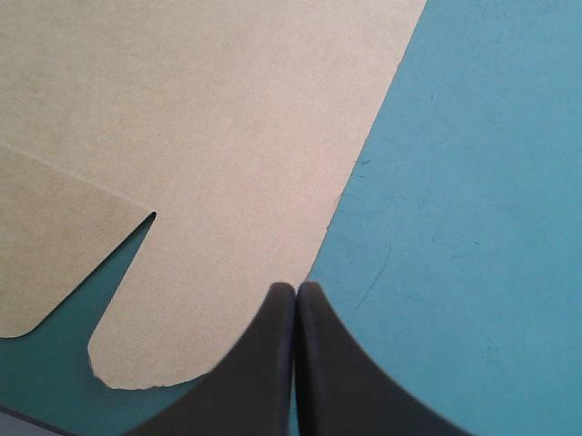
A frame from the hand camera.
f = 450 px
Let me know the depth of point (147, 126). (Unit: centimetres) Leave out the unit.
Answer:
29.1
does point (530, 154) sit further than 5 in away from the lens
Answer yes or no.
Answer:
yes
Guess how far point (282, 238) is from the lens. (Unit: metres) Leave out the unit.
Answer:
0.279
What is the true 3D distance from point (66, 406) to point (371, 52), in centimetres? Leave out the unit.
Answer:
29.2
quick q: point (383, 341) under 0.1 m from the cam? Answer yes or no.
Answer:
no
